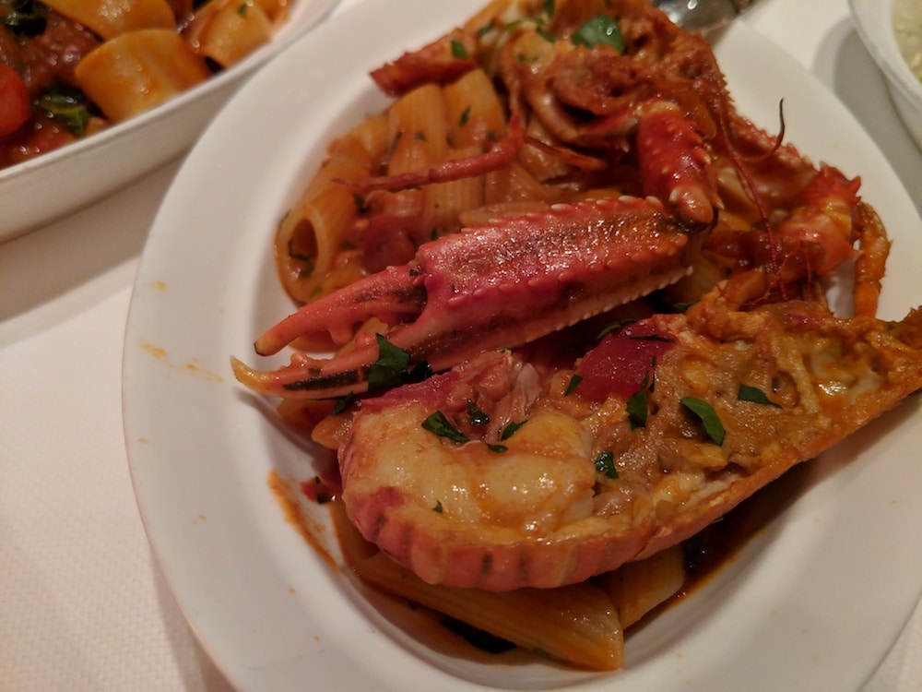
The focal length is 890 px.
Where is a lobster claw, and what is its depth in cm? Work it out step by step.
Pixel: (483, 292)
Endpoints: (236, 374), (697, 226)
Apparent size = sqrt((697 - 236)^2 + (374 - 226)^2) = 484 px
Actual size: about 8.1 cm
Distance from the camera = focal length * actual size / apparent size = 890 * 8.1 / 484 = 14.9 cm
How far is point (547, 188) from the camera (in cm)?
19.0
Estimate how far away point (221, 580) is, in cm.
13.3
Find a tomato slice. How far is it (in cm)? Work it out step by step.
Pixel: (620, 363)
Endpoints: (579, 392), (662, 334)
Apparent size = sqrt((662 - 579)^2 + (392 - 334)^2) = 101 px
Actual size: about 1.7 cm
Distance from the camera = focal length * actual size / apparent size = 890 * 1.7 / 101 = 15.0 cm
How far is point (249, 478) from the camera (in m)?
0.15
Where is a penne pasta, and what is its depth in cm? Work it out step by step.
Pixel: (502, 613)
Endpoints: (345, 554), (621, 646)
Apparent size = sqrt((621 - 345)^2 + (646 - 554)^2) = 291 px
Actual size: about 4.6 cm
Distance from the camera = focal length * actual size / apparent size = 890 * 4.6 / 291 = 14.1 cm
